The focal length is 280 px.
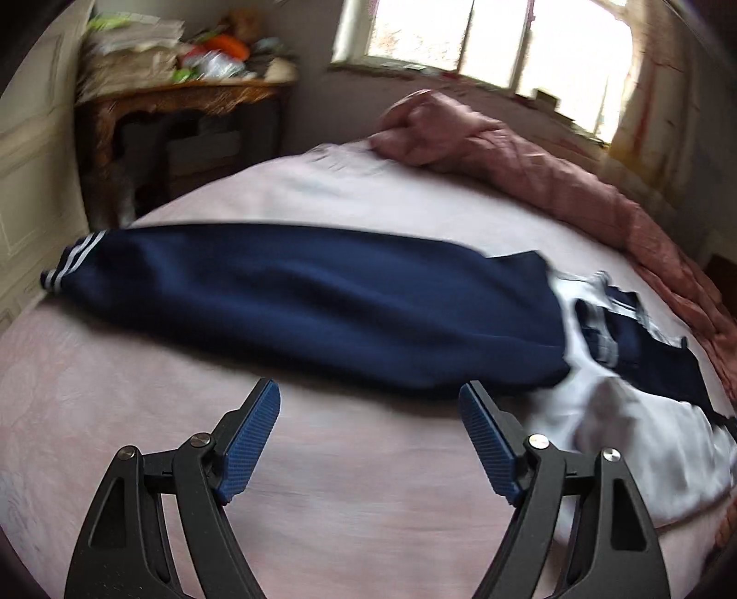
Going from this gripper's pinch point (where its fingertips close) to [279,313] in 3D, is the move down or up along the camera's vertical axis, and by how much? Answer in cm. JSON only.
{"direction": "up", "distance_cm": 3.1}

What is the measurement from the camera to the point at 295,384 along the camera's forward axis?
0.516ft

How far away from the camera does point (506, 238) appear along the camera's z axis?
443mm

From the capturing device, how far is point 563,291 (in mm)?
333

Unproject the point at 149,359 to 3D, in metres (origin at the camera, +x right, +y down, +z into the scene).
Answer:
(-0.140, 0.033, 0.140)

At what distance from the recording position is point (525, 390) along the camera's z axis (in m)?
0.172

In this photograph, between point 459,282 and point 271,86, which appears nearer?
point 459,282

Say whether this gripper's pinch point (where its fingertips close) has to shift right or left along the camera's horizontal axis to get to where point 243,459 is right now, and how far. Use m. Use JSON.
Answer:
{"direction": "left", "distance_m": 0.037}

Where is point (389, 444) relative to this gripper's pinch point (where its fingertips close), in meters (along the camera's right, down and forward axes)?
(0.013, 0.040, 0.011)

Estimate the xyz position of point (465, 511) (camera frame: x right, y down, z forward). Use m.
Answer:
(0.053, 0.109, 0.116)

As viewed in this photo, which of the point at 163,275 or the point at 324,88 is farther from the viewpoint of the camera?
the point at 324,88

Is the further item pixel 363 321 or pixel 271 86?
pixel 271 86

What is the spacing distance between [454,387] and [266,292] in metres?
0.149

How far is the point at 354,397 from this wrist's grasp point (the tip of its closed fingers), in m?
0.035

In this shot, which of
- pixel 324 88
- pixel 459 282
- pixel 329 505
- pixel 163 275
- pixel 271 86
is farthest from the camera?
pixel 324 88

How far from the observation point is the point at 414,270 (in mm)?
276

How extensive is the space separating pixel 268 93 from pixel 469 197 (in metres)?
0.885

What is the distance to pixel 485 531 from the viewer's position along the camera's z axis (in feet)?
0.349

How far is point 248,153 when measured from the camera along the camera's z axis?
109.7cm

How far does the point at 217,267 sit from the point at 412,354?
172 millimetres

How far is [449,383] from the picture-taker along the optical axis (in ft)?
0.541

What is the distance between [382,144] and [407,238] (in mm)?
566

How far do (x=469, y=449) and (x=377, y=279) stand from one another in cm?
15.9

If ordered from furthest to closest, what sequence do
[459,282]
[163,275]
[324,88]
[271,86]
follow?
[324,88]
[271,86]
[459,282]
[163,275]

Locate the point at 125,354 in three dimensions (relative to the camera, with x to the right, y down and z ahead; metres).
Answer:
(-0.162, 0.031, 0.137)

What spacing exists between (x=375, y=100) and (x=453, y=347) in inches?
45.74

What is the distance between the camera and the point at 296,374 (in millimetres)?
162
